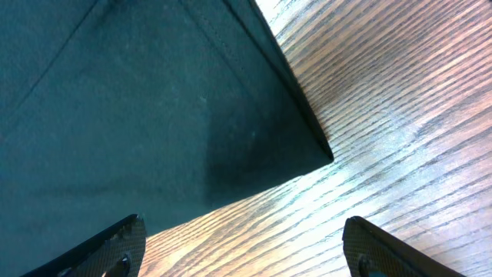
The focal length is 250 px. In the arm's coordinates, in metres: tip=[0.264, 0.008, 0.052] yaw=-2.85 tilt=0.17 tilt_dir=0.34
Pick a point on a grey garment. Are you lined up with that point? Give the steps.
Grey garment: at (159, 124)
Going straight down, the gripper lands at: (261, 152)
Gap right in the picture: about -0.065 m
Gap up in the picture: about 0.013 m
Picture right, in the arm's axes = (cos(yaw), sin(yaw)) = (cos(-2.85), sin(-2.85)) = (-0.958, -0.287)
Picture up, in the arm's axes = (-sin(yaw), cos(yaw)) = (0.287, -0.958)
Move = gap right * picture right + gap up * picture up = -0.065 * (-0.958, -0.287) + 0.013 * (0.287, -0.958) = (0.066, 0.006) m
Goal = tip + move = (0.264, 0.008) + (0.066, 0.006) = (0.330, 0.014) m
Length of the move = sqrt(0.066^2 + 0.006^2) = 0.066 m
Lined up (within 0.02 m)? 0.066 >= 0.02, so no
